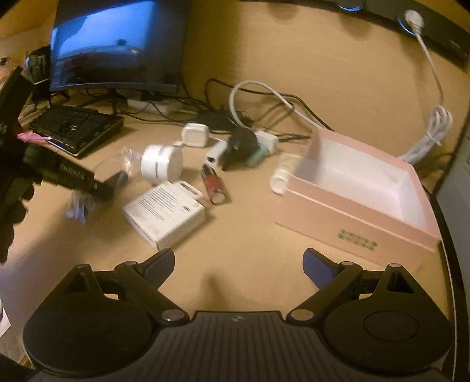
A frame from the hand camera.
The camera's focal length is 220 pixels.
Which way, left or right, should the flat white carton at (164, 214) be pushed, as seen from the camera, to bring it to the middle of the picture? right
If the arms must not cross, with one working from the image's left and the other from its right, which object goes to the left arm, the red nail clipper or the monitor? the monitor
